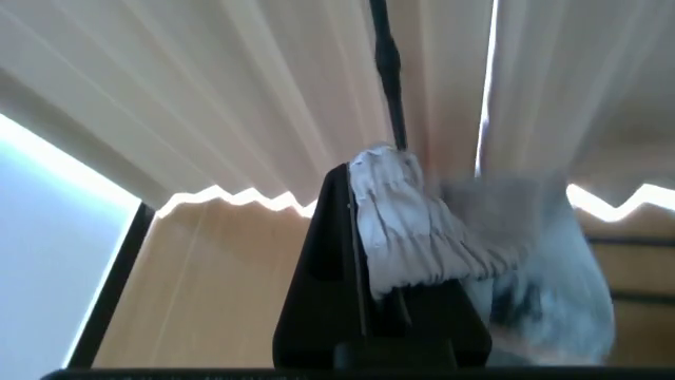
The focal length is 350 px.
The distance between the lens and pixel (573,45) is 63.3 cm.
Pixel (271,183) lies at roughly 130.2 cm from the camera.
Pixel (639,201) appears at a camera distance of 103.5 cm.
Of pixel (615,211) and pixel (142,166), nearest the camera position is pixel (615,211).
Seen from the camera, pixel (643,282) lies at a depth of 96.2 cm.
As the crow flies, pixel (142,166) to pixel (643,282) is 168.8 cm.
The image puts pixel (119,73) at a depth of 85.7 cm.
